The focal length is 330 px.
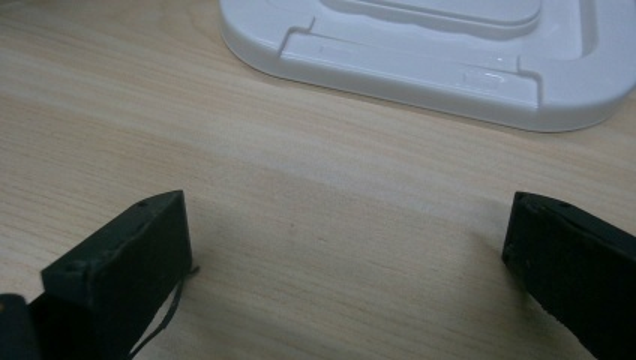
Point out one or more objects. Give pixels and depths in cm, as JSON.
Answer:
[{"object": "white lid", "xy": [419, 60], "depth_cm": 11.8}]

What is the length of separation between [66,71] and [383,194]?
5.32 inches

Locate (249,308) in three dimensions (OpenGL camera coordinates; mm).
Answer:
(-18, -35, -90)

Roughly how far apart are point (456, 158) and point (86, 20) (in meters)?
0.169

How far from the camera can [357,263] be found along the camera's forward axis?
0.096 m

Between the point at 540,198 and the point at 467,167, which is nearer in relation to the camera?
the point at 540,198

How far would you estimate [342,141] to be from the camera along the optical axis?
0.380 ft

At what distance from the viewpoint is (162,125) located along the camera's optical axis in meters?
0.119

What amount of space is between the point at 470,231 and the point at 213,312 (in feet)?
0.261

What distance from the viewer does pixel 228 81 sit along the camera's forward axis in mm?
129

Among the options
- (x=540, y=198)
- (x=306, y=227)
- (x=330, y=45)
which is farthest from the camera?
(x=330, y=45)

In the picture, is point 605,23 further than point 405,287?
Yes

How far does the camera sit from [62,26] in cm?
14.4

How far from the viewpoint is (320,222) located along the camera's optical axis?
102 mm

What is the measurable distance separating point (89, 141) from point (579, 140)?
0.176 m

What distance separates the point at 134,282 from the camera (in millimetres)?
62

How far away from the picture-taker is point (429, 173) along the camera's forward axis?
0.361 ft

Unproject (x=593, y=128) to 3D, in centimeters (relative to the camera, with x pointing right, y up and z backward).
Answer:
(10.1, 1.9, -11.8)
